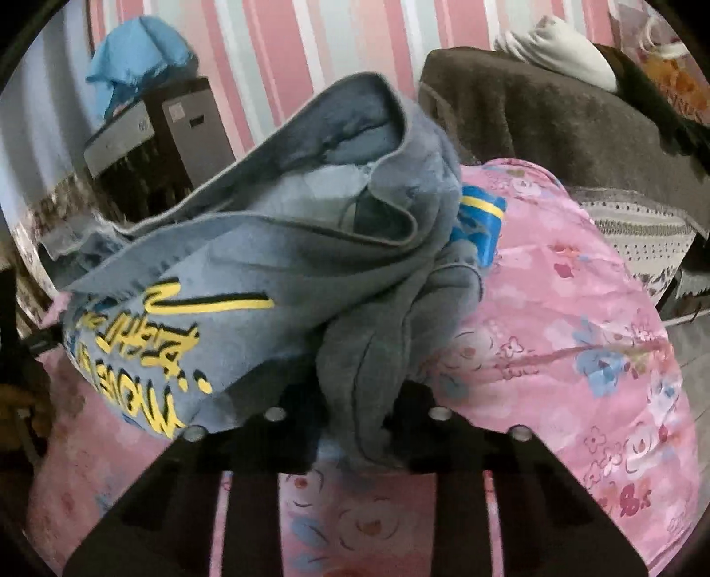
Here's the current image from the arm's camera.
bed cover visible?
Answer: Yes
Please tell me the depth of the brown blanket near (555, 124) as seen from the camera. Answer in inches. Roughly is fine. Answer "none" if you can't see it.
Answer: 9 inches
